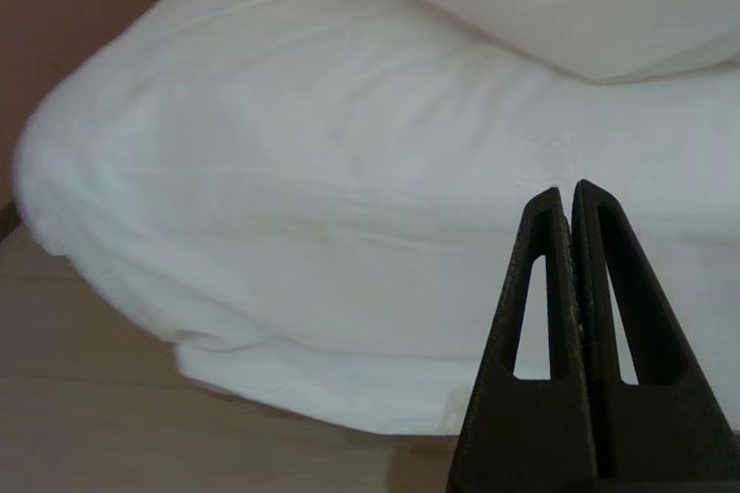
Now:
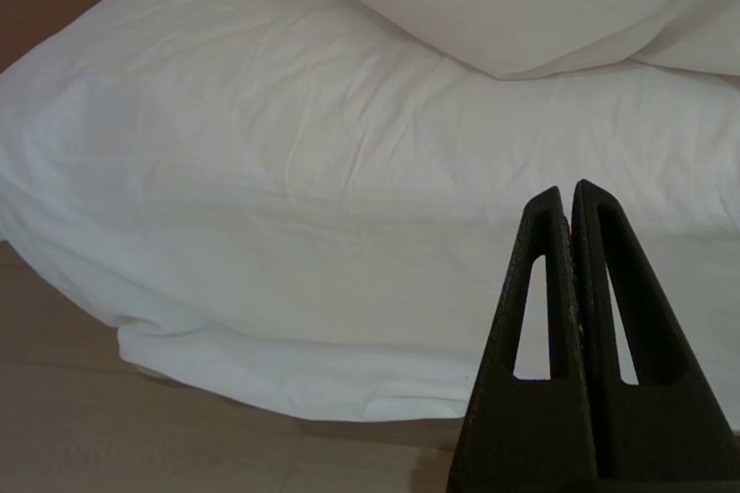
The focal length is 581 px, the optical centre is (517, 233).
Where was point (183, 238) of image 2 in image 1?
[258, 250]
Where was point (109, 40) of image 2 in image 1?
[172, 47]
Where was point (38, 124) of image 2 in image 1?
[108, 134]
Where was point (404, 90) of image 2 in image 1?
[491, 95]
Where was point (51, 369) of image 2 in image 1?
[85, 383]
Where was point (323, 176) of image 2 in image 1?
[414, 185]
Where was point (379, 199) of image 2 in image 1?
[473, 207]
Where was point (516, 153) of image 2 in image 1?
[617, 159]
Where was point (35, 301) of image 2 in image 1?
[64, 313]
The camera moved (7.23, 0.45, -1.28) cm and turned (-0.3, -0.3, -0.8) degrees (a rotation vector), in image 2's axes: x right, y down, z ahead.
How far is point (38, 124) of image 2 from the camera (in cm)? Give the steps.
Match in image 1: (108, 134)
Lens distortion: small
With the camera's turn undone = (108, 134) rotated by (0.3, 0.3, 0.8) degrees = (114, 126)
Shift in x = 114 − 38 = 76 px
Pixels from centre = 114 − 517 = -403 px
Depth = (focal length × move right − pixels from centre × move ahead) ÷ shift = (581 × 7.23 − (-403) × (-1.28)) ÷ 76 = (4200.63 − 515.84) ÷ 76 = 3684.79 ÷ 76 = 48.5 cm
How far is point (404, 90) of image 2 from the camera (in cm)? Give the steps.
Match in image 1: (491, 95)
Lens distortion: small
With the camera's turn undone = (491, 95) rotated by (0.3, 0.3, 0.8) degrees = (496, 91)
Shift in x = 496 − 404 = 92 px
Pixels from centre = 496 − 517 = -21 px
Depth = (focal length × move right − pixels from centre × move ahead) ÷ shift = (581 × 7.23 − (-21) × (-1.28)) ÷ 92 = (4200.63 − 26.88) ÷ 92 = 4173.75 ÷ 92 = 45.4 cm
